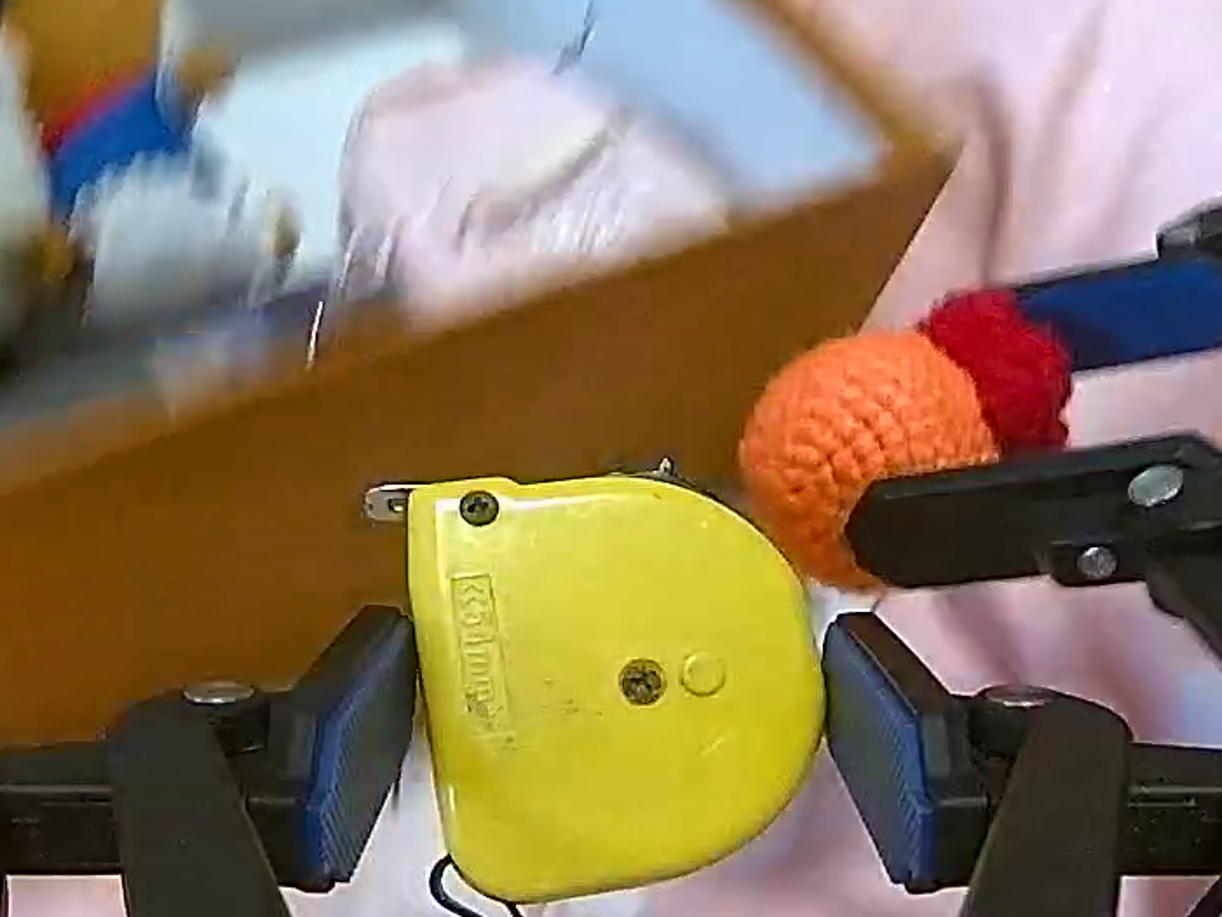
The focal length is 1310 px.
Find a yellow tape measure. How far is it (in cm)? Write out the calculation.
Location: (621, 663)
Edge pixels: (596, 478), (646, 882)
Apparent size = sqrt((646 - 596)^2 + (882 - 478)^2) = 407 px
Real size: about 4.4 cm
Depth = focal length * real size / apparent size = 1310 * 4.4 / 407 = 14.2 cm
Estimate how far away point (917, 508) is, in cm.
18.2
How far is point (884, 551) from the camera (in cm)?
18.6
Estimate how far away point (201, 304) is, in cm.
31.4
